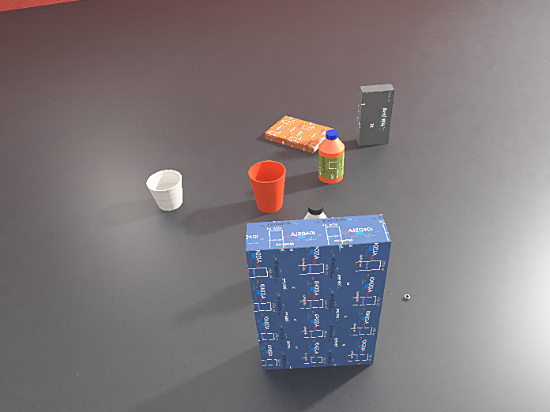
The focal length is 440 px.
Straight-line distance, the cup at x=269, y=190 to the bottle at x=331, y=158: 8 inches.
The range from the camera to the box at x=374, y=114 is 49 inches.
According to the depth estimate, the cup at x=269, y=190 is 41 inches from the camera.
